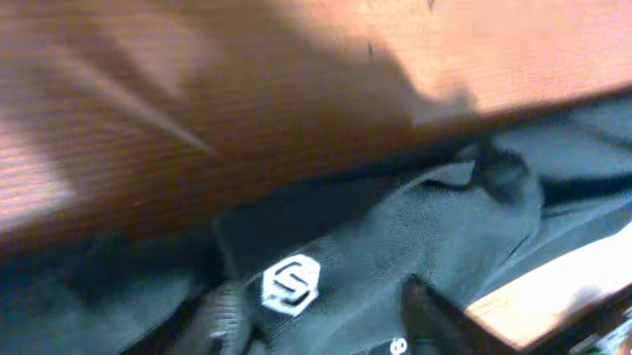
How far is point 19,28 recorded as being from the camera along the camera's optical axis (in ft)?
0.304

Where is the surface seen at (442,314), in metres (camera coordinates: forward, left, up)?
(0.067, -0.026, -0.029)

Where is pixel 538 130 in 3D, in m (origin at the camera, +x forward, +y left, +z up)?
(0.216, -0.149, 0.032)

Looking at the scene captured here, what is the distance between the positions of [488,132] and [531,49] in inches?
2.11

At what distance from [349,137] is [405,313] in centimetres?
9.0

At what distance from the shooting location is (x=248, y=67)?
12.4 centimetres

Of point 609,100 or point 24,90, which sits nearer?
point 24,90

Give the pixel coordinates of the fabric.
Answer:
(396, 237)

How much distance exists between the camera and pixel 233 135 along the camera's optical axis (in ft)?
0.432

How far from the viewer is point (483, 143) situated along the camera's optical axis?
0.635 ft

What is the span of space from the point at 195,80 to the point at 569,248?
1.194ft

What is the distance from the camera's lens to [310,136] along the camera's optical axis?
0.482 ft

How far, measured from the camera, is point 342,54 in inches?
5.47

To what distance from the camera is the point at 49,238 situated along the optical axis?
0.382 feet

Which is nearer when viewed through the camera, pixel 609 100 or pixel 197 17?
pixel 197 17

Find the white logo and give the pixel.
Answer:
(291, 284)

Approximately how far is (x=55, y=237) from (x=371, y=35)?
15.0 cm

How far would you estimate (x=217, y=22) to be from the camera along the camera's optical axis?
11.4cm

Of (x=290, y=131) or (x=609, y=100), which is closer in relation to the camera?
(x=290, y=131)
